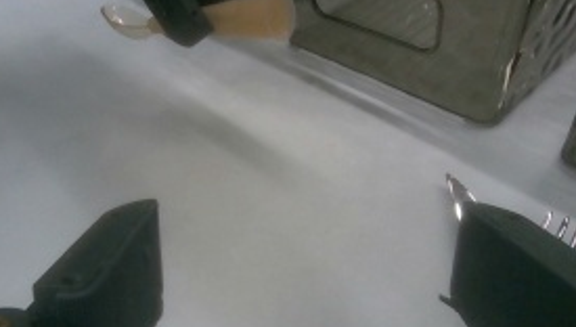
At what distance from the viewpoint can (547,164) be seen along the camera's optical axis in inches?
8.32

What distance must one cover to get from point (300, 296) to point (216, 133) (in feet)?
0.382

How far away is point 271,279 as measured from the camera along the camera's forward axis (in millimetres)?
187

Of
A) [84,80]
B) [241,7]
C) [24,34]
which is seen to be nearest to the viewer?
[241,7]

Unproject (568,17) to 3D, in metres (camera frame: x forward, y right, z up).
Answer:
(0.226, 0.132, 0.068)

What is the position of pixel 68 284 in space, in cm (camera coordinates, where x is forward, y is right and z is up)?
(6.4, -3.2, -1.8)

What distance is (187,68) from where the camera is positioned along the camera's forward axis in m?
0.312

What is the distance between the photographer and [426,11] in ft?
0.716

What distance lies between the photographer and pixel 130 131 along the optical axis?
0.272 meters

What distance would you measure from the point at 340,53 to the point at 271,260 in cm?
14.2

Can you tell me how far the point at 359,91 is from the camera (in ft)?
0.881

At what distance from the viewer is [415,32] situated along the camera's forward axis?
0.230 metres

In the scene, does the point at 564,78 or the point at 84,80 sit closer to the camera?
the point at 564,78

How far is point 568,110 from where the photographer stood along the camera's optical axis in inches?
9.24

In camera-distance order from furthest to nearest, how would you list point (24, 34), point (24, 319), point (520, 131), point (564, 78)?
point (24, 34) > point (564, 78) > point (520, 131) > point (24, 319)

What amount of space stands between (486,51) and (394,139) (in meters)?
0.057

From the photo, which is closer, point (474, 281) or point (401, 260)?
point (474, 281)

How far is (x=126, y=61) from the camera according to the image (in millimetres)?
332

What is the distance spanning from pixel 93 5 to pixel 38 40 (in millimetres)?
60

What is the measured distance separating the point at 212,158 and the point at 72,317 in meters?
0.185

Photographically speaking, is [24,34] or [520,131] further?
[24,34]

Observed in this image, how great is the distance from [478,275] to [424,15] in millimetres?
161

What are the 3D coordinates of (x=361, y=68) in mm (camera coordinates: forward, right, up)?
(273, 42, 55)
